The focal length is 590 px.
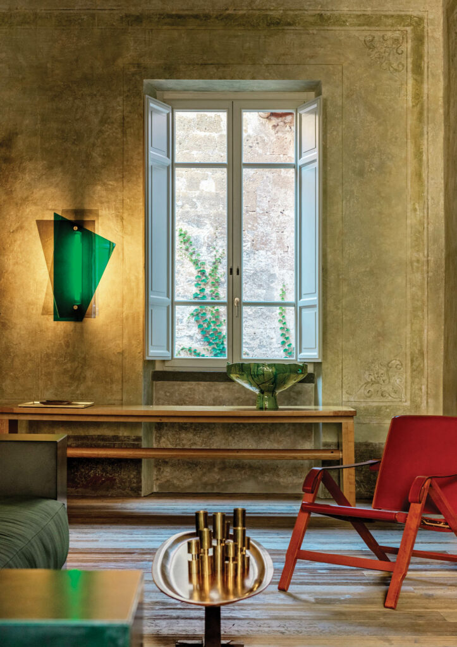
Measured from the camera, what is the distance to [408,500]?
3326 mm

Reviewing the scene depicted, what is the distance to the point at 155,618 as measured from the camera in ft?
8.68

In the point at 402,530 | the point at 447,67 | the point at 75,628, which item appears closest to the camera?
the point at 75,628

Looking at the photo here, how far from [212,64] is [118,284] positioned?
2124 mm

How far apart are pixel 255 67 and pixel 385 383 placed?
3017 mm

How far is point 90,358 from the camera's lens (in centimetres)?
524

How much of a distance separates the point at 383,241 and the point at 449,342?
1043 millimetres

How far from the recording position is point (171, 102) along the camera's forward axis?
552 centimetres

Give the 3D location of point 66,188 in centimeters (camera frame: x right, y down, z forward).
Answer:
(-144, -120, 527)

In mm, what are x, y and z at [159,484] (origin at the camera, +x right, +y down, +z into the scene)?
(-618, 1444, 5332)

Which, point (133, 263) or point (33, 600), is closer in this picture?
point (33, 600)

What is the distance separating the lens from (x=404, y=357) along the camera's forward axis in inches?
205

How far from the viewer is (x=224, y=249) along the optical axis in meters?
5.51

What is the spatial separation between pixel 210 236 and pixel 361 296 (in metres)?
1.48

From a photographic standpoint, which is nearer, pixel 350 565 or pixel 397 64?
pixel 350 565

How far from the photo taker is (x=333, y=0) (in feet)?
17.3

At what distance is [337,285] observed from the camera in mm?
5246

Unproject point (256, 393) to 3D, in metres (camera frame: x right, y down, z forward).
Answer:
(0.25, 0.61, 5.12)

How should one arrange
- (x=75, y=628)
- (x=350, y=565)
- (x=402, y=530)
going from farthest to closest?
(x=402, y=530) → (x=350, y=565) → (x=75, y=628)

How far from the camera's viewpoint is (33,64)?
17.4ft

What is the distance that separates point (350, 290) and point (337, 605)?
9.82 feet

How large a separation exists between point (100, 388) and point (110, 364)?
220 mm
